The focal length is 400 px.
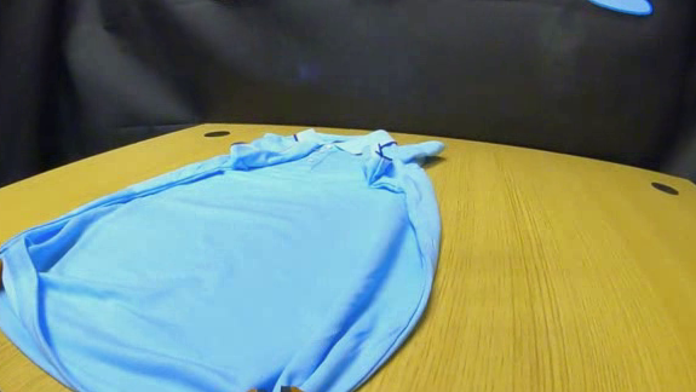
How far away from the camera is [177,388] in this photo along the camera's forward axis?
14.1 cm

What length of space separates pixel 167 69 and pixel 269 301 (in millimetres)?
844

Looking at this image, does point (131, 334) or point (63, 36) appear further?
point (63, 36)

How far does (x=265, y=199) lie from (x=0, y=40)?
842 millimetres

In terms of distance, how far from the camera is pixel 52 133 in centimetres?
79.3

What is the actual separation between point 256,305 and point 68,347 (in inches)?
4.47

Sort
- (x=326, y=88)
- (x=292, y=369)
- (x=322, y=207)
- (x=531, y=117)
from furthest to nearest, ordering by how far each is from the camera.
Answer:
(x=326, y=88), (x=531, y=117), (x=322, y=207), (x=292, y=369)

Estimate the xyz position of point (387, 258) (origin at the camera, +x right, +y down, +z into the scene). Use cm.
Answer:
(2.9, 4.9, 27.1)

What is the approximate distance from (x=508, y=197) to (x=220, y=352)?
0.366 metres

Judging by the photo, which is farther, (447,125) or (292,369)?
(447,125)

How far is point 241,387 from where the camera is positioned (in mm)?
142

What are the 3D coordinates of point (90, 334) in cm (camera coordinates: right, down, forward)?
(-13.8, 8.5, 16.3)

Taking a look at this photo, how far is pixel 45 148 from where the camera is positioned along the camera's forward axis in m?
0.771

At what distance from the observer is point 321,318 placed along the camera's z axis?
0.661 ft

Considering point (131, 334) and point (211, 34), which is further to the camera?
point (211, 34)

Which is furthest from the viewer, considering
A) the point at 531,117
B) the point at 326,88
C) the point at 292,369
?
the point at 326,88

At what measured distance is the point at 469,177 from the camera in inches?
19.26

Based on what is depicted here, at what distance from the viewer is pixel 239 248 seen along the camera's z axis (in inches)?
10.98

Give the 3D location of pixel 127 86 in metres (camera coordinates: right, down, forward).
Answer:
(-0.545, -0.337, 0.840)

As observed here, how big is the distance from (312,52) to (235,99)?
0.220 metres

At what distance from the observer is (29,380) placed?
125 millimetres

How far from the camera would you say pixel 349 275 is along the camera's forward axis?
0.248 m

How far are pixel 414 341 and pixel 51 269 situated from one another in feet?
0.881
